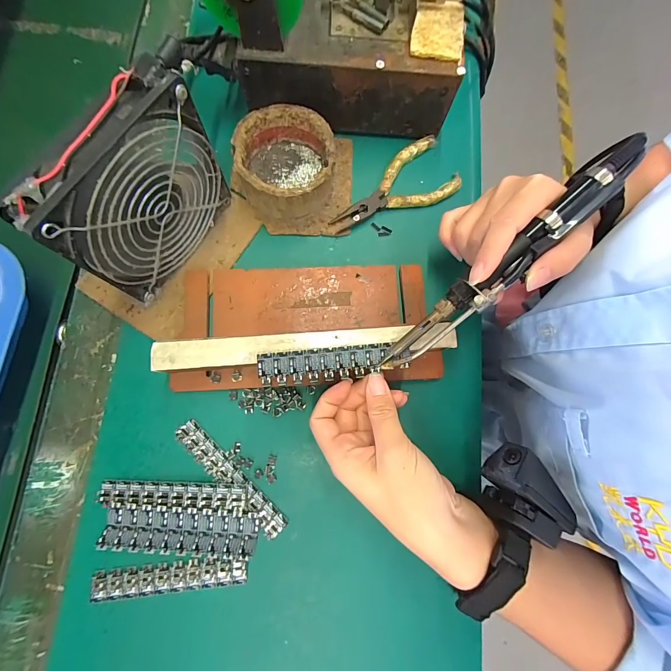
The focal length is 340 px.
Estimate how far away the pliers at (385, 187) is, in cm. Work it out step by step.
Opposite edges: (328, 225), (460, 177)
Physical span across the line of sight ~ 12.9 cm
Span in pixels = sqrt((460 - 328)**2 + (225 - 177)**2) = 140 px
Distance = focal length * physical span / span in pixels = 340 * 12.9 / 140 = 31.3 cm
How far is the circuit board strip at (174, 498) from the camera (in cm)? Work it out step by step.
Opposite edges: (98, 493), (247, 500)
Physical span across the line of sight ~ 11.2 cm
Span in pixels = sqrt((247 - 98)**2 + (500 - 493)**2) = 149 px
Distance = focal length * physical span / span in pixels = 340 * 11.2 / 149 = 25.6 cm
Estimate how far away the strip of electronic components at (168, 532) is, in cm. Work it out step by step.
Opposite edges: (104, 528), (258, 534)
Physical span across the line of sight ~ 11.2 cm
Span in pixels = sqrt((258 - 104)**2 + (534 - 528)**2) = 154 px
Distance = focal length * physical span / span in pixels = 340 * 11.2 / 154 = 24.7 cm
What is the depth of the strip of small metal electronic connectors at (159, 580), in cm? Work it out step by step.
Opposite edges: (90, 587), (248, 566)
Physical span across the line of sight ~ 11.4 cm
Span in pixels = sqrt((248 - 90)**2 + (587 - 566)**2) = 159 px
Distance = focal length * physical span / span in pixels = 340 * 11.4 / 159 = 24.4 cm
